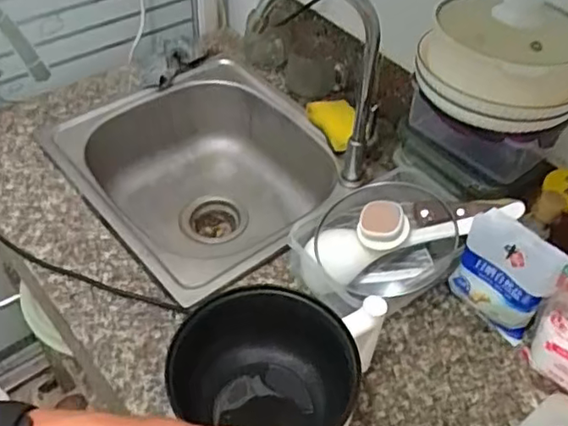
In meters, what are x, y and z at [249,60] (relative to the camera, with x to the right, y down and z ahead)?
(-0.063, -0.275, 1.102)

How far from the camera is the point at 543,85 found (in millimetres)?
605

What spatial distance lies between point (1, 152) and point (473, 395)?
73.4cm

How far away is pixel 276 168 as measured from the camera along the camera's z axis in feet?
3.457

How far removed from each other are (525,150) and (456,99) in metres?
0.106

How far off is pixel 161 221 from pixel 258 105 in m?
0.257

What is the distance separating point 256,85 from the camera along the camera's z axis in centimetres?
101.8

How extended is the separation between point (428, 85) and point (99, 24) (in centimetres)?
62.5

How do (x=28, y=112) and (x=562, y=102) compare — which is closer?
(x=562, y=102)

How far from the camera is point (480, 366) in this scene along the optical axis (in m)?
0.690

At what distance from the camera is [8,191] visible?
84.8 cm

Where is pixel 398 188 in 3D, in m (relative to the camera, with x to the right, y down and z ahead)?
(0.143, -0.031, 0.760)

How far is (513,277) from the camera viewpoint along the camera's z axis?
66.6 cm

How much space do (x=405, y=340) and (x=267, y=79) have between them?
568mm

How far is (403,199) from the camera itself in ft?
2.477

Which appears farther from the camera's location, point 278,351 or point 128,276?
point 128,276

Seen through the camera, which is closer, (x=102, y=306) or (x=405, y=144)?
(x=102, y=306)

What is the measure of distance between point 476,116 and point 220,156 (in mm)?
550

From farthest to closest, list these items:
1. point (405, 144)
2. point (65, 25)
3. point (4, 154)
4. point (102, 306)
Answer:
point (65, 25)
point (4, 154)
point (405, 144)
point (102, 306)

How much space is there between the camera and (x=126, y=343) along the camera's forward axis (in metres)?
0.686

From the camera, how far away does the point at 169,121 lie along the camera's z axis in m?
1.042

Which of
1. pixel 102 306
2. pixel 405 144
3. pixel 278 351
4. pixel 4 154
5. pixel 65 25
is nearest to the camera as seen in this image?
pixel 278 351

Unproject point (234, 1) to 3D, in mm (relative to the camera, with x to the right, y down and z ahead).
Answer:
(-92, -397, 1149)
